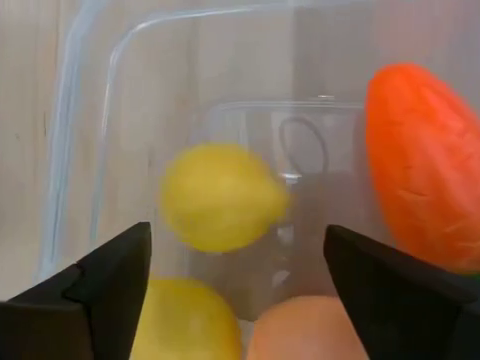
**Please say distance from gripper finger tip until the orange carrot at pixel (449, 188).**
6.4 centimeters.

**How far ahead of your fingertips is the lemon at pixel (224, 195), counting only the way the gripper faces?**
1.6 centimeters.

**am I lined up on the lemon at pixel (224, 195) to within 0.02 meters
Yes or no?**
Yes.

